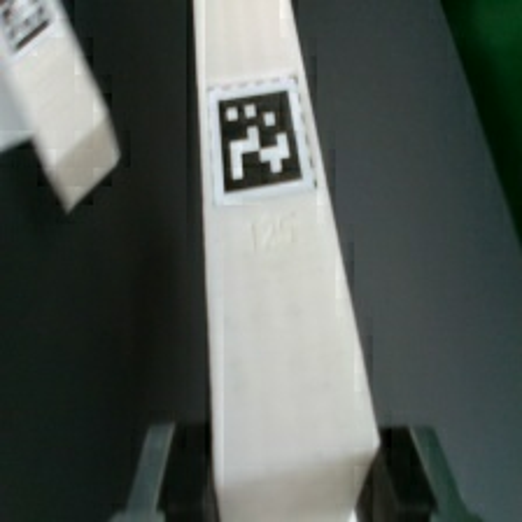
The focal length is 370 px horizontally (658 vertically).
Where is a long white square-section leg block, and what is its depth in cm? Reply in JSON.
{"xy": [297, 439], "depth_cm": 7.4}
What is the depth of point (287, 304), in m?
0.084
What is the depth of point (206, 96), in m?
0.105
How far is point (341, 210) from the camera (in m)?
0.230
